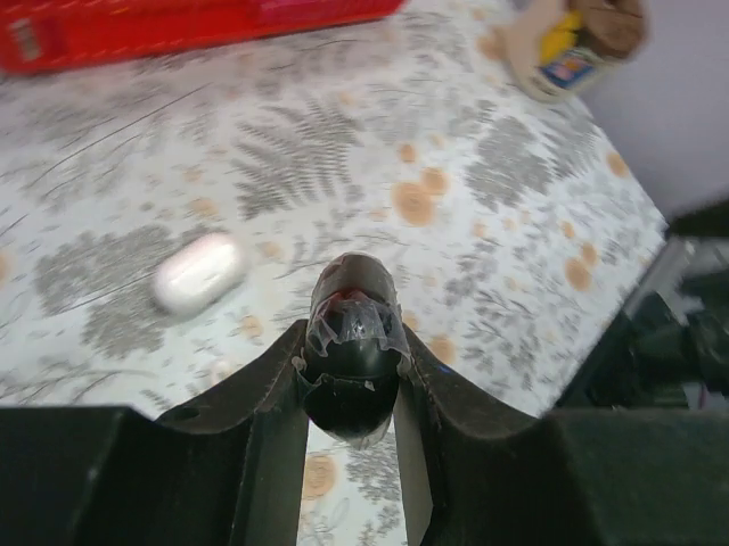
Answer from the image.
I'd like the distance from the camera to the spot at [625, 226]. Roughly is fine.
Roughly 58 cm.
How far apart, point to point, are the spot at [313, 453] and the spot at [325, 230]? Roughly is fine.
My estimate is 31 cm.
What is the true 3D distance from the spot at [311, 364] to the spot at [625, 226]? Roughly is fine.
60 cm or so.
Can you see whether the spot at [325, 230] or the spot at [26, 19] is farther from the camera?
The spot at [325, 230] is more distant.
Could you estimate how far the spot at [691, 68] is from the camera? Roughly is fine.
Close to 56 cm.
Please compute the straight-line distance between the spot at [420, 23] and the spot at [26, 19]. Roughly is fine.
Roughly 40 cm.
